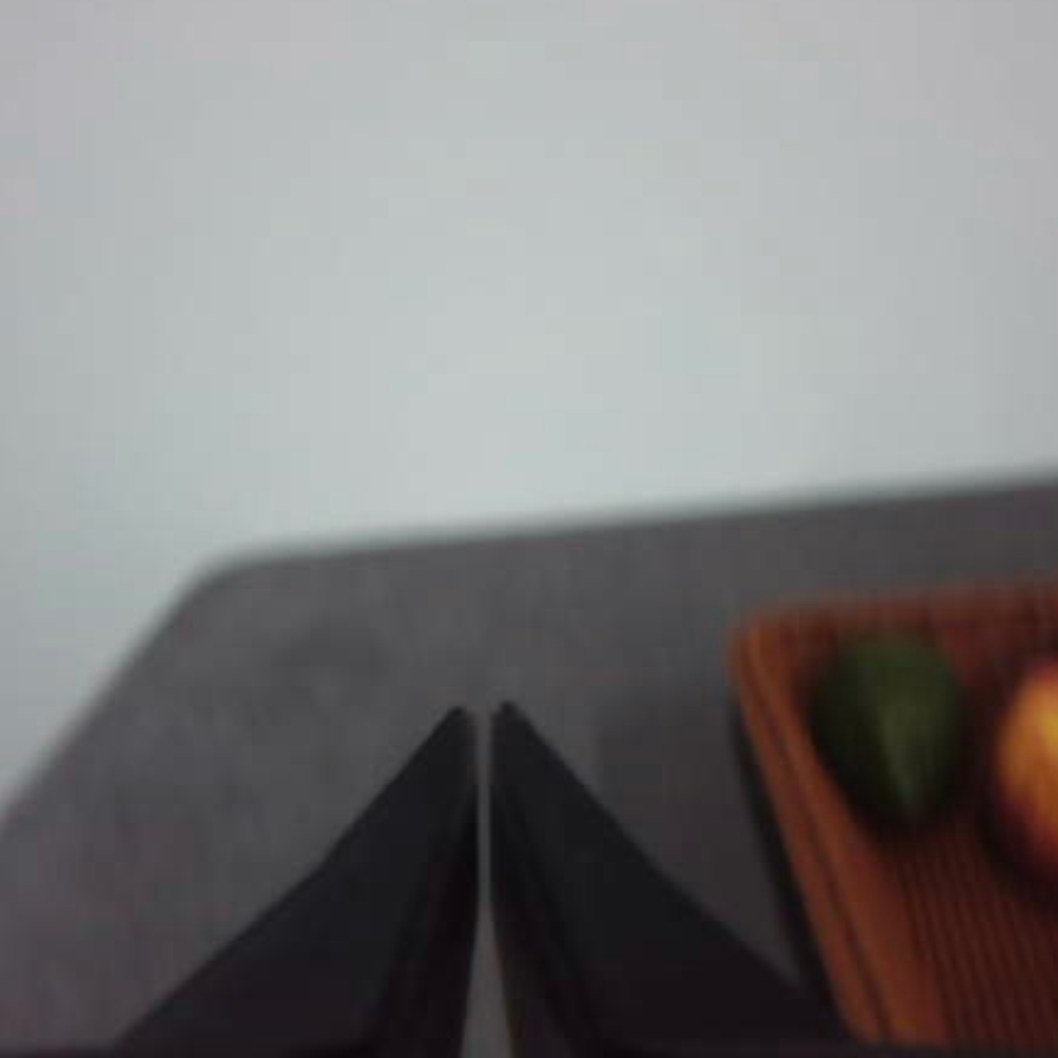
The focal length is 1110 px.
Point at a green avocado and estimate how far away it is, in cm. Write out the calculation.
Location: (888, 717)
Opposite edges: (888, 636), (888, 819)
Size in the image = 819 − 636 = 183 px
True size ≈ 6.9 cm
Distance = focal length × true size ÷ size in the image = 1110 × 6.9 ÷ 183 = 41.9 cm
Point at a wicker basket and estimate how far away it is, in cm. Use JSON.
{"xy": [946, 949], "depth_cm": 35.0}
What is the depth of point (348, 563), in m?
0.764
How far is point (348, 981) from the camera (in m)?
0.073
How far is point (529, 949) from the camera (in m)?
0.092
